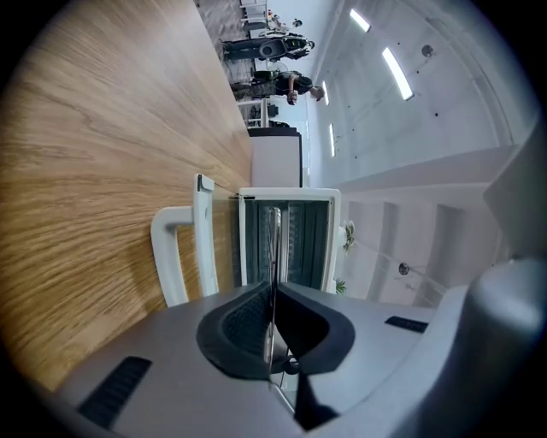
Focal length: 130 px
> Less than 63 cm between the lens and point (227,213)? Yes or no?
yes
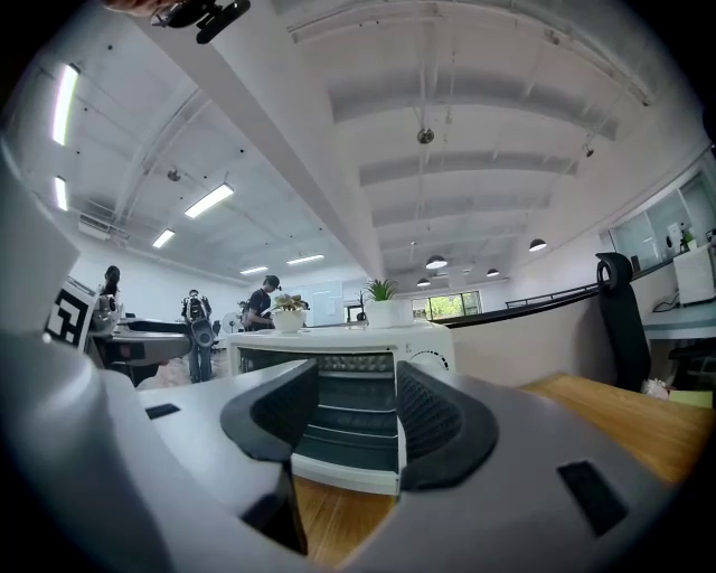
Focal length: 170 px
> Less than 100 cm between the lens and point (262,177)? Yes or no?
no
